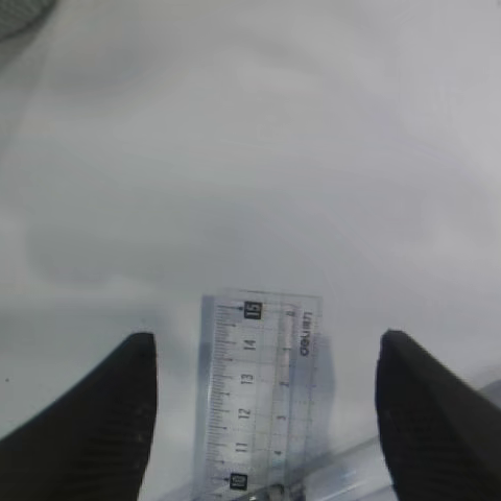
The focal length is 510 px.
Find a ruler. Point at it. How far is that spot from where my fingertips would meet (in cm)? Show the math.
Where the fingertips would meet: pixel (266, 368), depth: about 12.0 cm
Ruler: pixel (261, 334), depth: about 16.2 cm
Forward = object depth - fingertip depth = 16.2 - 12.0 = 4.2 cm
Right of the fingertips: about -0.1 cm
Down from the fingertips: about 0.0 cm
Straight-line distance = sqrt(forward^2 + right^2 + down^2) = sqrt(4.2^2 + (-0.1)^2 + 0.0^2) = 4.2 cm
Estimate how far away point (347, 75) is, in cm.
16.1
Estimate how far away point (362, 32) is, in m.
0.161
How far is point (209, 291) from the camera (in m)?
0.165
